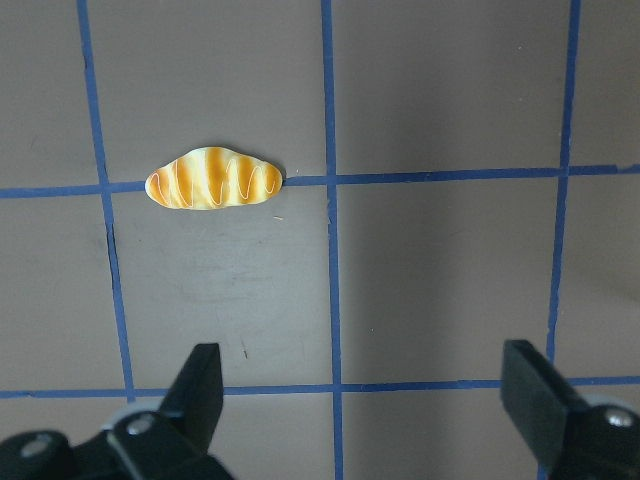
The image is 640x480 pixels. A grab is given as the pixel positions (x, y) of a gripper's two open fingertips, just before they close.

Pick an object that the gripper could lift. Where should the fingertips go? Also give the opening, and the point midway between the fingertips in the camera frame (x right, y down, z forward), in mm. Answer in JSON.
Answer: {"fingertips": [[209, 136], [223, 215]], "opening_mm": 82, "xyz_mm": [-115, -63, 483]}

